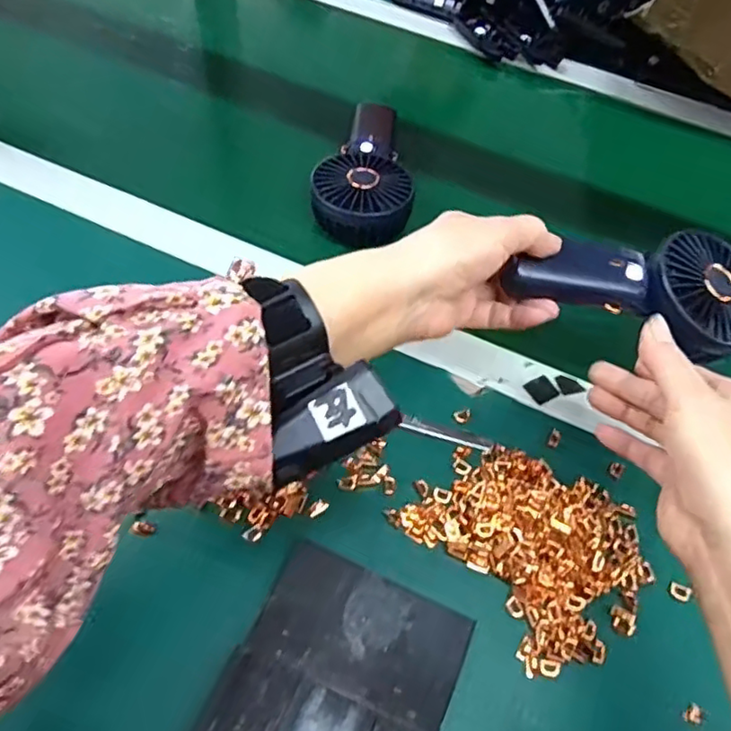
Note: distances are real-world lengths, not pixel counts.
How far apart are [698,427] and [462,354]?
21.1cm

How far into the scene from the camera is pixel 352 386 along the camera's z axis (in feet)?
0.947

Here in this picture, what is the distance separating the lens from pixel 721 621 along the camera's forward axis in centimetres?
26.5

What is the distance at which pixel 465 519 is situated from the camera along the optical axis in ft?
1.308

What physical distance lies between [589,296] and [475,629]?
0.707 feet

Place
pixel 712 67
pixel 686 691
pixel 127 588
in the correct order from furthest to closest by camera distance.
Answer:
pixel 712 67 > pixel 127 588 > pixel 686 691

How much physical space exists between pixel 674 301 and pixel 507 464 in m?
0.151

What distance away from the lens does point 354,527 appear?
400 mm

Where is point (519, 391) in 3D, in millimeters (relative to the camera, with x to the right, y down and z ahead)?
(116, 20, 461)

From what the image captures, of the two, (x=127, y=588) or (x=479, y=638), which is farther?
(x=127, y=588)

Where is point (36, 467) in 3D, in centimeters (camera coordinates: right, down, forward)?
(-12.1, 3.8, 23.7)

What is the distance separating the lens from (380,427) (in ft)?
0.968

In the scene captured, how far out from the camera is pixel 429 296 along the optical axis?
327mm

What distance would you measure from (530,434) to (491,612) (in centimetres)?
12.7

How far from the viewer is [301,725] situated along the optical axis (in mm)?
324

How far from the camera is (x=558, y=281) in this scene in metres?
0.379

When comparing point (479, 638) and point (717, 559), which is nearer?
point (717, 559)

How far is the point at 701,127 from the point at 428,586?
0.651m

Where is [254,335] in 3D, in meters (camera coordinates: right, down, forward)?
(-0.048, -0.013, 0.274)

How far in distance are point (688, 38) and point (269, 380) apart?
2.154ft

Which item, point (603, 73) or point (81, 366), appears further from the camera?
point (603, 73)

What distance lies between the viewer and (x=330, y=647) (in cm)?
35.3

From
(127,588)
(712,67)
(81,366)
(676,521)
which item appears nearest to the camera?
(81,366)
